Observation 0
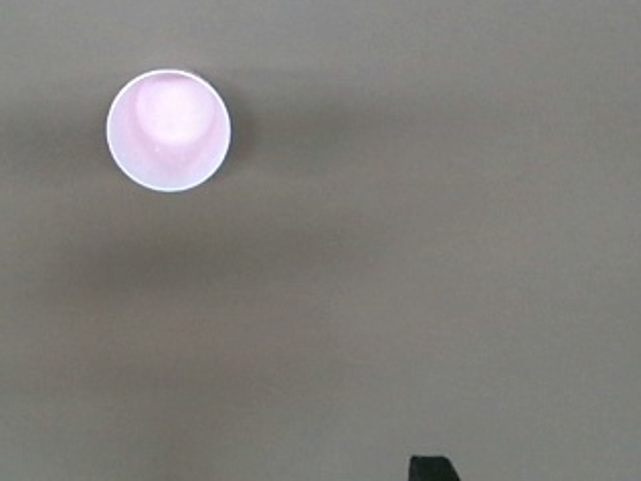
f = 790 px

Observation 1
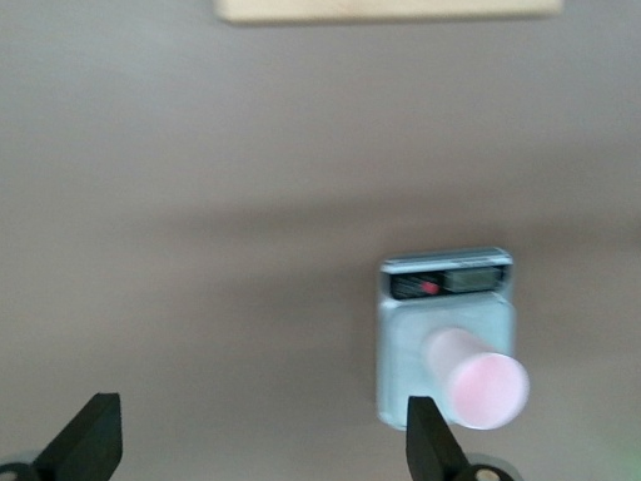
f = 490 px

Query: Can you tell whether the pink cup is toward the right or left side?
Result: right
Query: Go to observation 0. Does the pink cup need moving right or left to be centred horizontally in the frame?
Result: right
